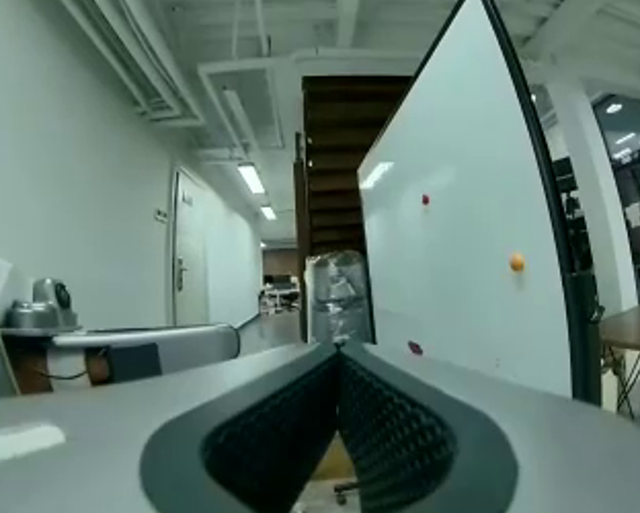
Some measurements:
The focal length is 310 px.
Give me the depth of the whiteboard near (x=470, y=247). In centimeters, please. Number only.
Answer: 61.7
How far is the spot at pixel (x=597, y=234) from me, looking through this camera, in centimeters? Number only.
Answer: 194.5
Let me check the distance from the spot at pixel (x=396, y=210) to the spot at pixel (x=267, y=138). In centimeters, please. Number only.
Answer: 267.7
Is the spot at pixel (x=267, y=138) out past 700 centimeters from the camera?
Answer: no
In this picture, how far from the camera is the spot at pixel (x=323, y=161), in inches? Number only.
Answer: 113.4
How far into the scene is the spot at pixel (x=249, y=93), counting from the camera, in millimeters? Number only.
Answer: 2426
